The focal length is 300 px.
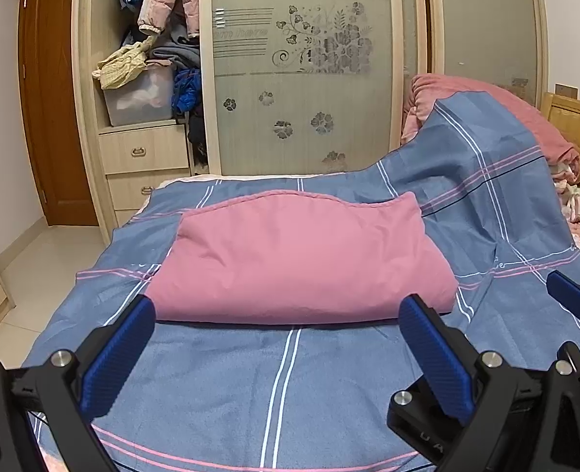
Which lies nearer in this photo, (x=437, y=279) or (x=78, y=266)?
(x=437, y=279)

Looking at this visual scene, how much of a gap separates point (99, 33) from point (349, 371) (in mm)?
1517

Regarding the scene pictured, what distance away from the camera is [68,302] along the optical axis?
439mm

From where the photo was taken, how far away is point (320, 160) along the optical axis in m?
1.175

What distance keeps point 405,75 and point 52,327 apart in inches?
54.02

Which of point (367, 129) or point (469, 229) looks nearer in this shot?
point (469, 229)

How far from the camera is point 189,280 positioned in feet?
1.409

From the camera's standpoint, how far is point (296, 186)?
0.946m

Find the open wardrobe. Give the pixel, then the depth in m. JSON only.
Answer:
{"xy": [150, 62], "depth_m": 0.943}

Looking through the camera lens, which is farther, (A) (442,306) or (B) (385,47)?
(B) (385,47)

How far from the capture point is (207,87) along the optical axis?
3.193ft

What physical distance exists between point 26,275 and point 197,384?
5.405ft

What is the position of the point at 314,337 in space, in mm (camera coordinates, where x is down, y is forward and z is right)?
(150, 422, 37)

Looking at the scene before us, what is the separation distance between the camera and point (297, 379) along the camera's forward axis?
1.168ft

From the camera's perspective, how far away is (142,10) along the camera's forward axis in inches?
30.81

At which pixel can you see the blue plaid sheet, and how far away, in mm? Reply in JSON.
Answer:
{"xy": [275, 404], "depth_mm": 320}

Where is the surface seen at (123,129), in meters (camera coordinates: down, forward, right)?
(-0.447, 1.071, -0.714)

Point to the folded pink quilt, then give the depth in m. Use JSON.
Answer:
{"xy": [303, 262], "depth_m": 0.438}

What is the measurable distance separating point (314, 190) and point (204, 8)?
79.0 centimetres

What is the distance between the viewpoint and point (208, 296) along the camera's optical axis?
411mm
